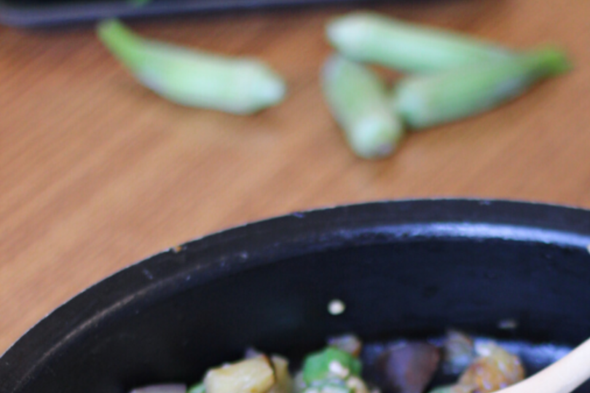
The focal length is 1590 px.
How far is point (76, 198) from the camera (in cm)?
55.5
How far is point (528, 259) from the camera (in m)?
0.471
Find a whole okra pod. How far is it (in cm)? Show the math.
Location: (194, 73)
Edges: (100, 37), (280, 100)
Size in pixels = √((280 − 100)² + (100 − 37)²) = 191 px
Real size ≈ 7.1 cm
Distance from the camera = focal length × real size ÷ size in pixels = 1590 × 7.1 ÷ 191 = 59.1 cm
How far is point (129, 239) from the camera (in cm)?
53.9
